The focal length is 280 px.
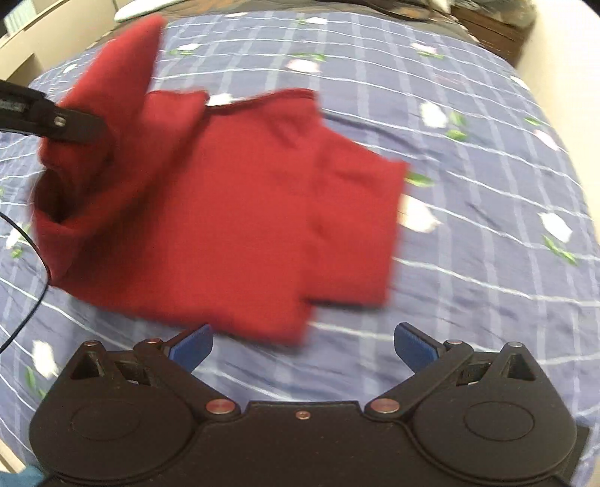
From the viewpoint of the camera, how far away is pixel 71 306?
22.2cm

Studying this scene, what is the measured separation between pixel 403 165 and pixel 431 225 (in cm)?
6.3

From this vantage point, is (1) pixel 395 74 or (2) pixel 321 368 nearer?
(2) pixel 321 368

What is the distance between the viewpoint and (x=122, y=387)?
5.5 cm

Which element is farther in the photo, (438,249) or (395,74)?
(395,74)

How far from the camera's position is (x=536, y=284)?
0.223 meters

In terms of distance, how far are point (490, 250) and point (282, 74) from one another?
35.7cm

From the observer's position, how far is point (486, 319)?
0.704 ft

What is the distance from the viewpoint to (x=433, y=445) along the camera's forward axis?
41mm

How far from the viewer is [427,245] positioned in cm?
24.1

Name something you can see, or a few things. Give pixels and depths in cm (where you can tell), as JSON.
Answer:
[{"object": "red garment", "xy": [233, 210], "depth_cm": 23.9}, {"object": "bedspread", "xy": [488, 150], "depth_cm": 29.4}, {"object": "thin black cable", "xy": [47, 271]}]

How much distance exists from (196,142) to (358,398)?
299mm

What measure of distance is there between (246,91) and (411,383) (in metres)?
0.392

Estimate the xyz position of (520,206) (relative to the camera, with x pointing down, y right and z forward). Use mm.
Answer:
(-64, 267, 265)

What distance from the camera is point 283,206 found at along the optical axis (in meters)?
0.234

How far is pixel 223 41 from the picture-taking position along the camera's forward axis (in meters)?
0.408

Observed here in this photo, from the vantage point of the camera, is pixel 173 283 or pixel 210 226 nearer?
pixel 173 283

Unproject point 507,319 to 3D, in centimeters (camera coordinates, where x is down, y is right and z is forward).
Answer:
(5.9, 19.5, 21.2)
